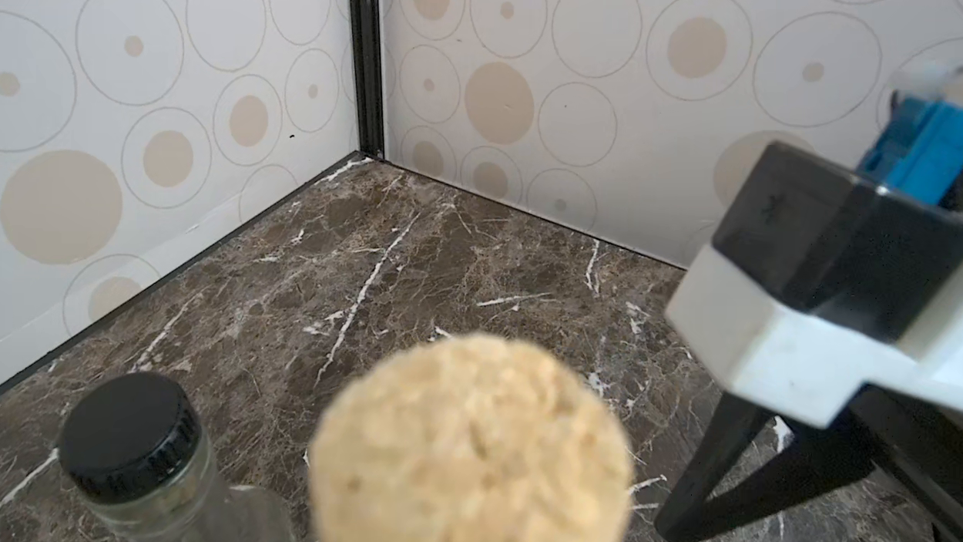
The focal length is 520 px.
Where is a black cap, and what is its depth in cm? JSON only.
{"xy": [129, 436], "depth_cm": 12.2}
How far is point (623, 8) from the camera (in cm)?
57.1
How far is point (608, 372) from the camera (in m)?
0.49
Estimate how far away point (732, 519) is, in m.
0.20
